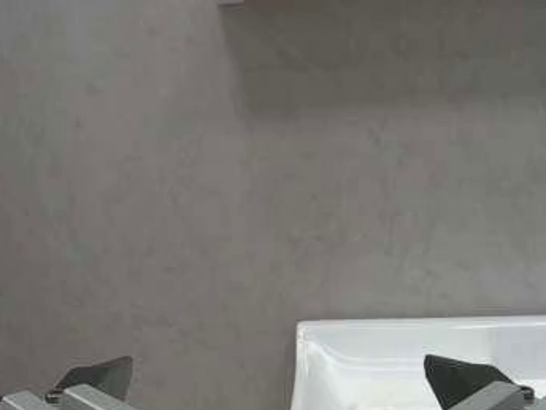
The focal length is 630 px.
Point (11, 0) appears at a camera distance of 70.7 cm.
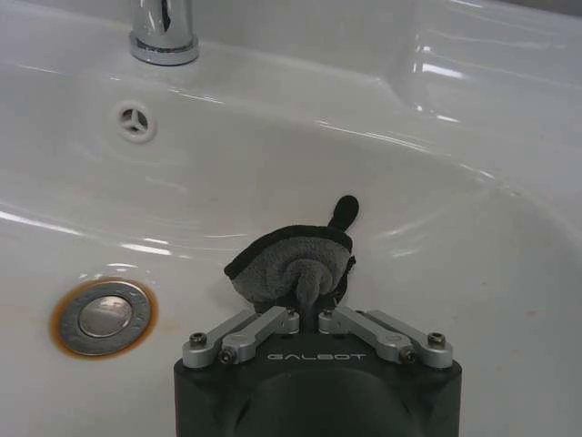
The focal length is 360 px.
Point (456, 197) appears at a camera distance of 23.8 cm.
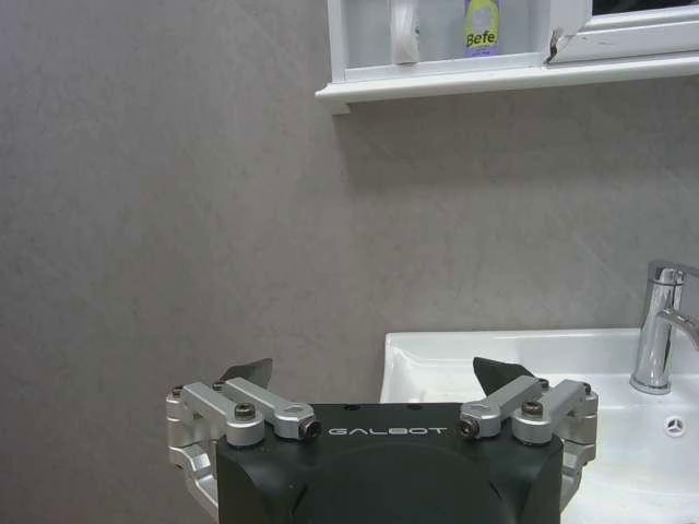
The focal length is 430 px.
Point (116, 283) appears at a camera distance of 79.0 cm.
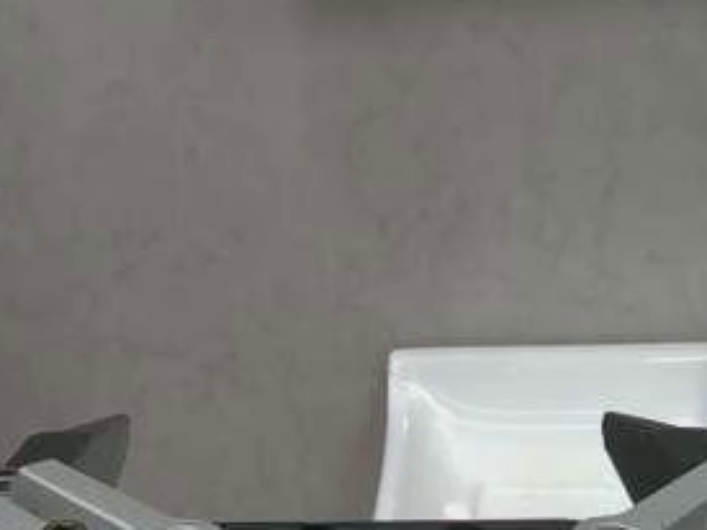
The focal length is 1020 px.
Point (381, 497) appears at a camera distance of 59.3 cm.
